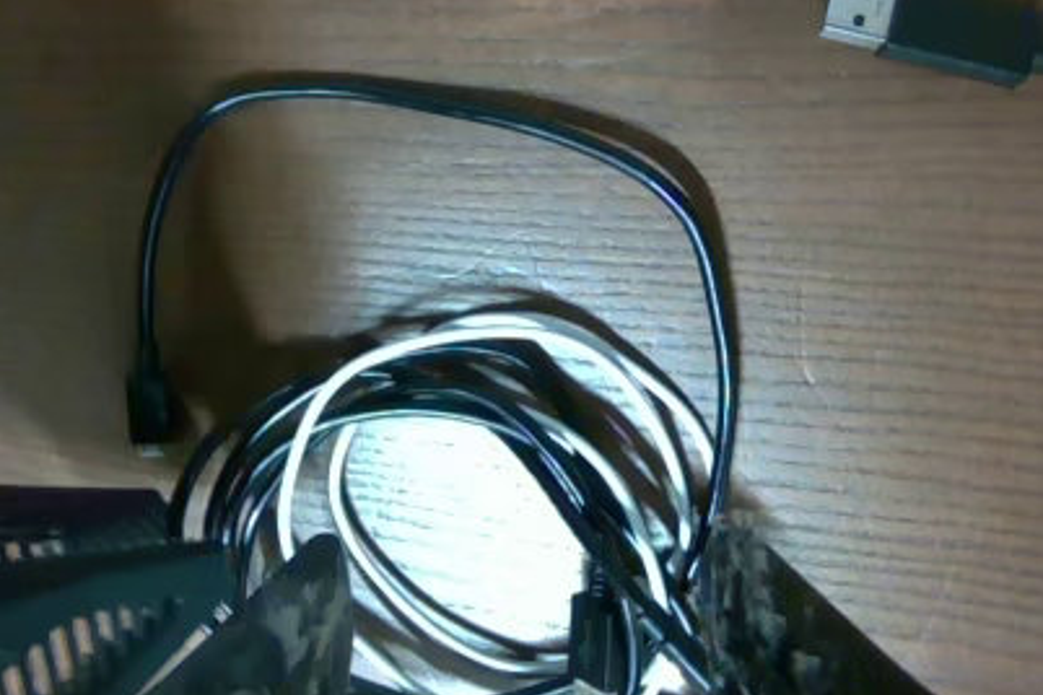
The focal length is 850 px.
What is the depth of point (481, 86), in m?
0.189
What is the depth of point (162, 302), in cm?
22.3
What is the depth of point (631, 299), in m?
0.196
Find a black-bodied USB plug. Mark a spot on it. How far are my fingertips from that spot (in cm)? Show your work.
Where the fingertips would meet: pixel (506, 624), depth ≈ 9.5 cm
Black-bodied USB plug: pixel (958, 32), depth ≈ 16.3 cm
Forward = object depth − fingertip depth = 16.3 − 9.5 = 6.8 cm
Right of the fingertips ≈ 8.8 cm
Down from the fingertips ≈ -9.0 cm
Total distance = √(forward² + right² + down²) = √(6.8² + 8.8² + (-9.0)²) = 14.3 cm
